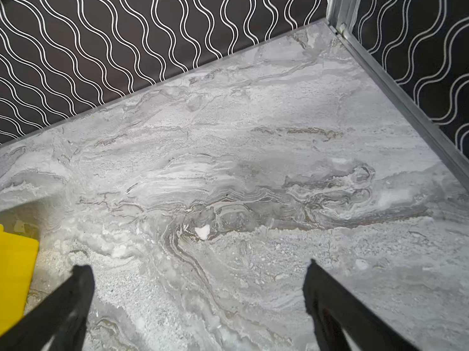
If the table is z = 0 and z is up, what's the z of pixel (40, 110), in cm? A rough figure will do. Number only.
3

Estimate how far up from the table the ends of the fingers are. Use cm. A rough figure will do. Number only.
18

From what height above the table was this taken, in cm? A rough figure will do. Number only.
29

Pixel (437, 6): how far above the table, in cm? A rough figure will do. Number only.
7

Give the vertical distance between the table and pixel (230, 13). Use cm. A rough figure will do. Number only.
6

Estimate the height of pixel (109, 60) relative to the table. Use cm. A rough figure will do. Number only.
7

